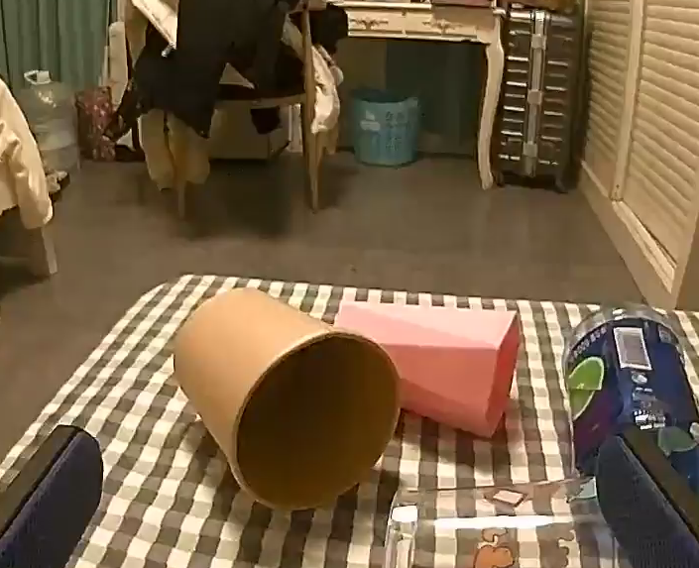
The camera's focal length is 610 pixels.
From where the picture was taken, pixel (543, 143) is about 227.9 centimeters away.
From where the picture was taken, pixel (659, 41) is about 154.0 centimeters away.
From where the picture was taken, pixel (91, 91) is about 264.9 centimeters away.
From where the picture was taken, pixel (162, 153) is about 199.2 centimeters away.
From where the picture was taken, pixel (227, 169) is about 251.0 centimeters away.
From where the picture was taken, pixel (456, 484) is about 28.9 centimeters away.
